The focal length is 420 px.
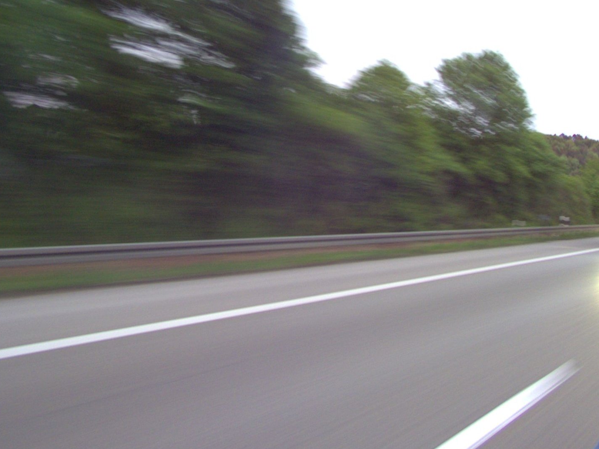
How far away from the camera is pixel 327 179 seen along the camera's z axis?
70.6 feet

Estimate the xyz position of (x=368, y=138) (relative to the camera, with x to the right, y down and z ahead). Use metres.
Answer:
(3.26, -3.91, 19.43)

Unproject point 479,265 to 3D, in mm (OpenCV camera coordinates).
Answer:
(5089, 1098, 11826)

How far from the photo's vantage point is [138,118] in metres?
13.8

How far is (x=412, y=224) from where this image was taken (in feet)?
67.6

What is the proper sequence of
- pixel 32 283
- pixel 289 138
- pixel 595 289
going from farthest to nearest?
pixel 289 138 > pixel 32 283 > pixel 595 289

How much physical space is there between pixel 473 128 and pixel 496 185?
400cm

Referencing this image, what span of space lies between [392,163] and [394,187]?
1.36 meters

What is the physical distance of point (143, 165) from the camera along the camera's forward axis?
42.6 feet

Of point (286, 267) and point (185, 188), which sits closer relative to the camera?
point (286, 267)

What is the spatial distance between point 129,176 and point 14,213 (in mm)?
3159

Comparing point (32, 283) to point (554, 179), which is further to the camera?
point (554, 179)

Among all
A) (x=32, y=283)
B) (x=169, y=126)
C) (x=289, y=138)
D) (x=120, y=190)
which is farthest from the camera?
(x=289, y=138)

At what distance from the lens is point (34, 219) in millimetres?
10928

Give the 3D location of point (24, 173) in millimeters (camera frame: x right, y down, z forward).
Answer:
(-8254, -1476, 12412)

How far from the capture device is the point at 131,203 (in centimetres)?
1237

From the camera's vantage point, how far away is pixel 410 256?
539 inches

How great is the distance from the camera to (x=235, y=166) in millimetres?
15569

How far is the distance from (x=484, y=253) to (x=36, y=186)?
1522 centimetres

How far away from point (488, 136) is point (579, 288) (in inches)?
983

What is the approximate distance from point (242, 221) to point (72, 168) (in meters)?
5.56

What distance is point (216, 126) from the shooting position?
13679mm

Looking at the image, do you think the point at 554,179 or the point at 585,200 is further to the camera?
the point at 585,200
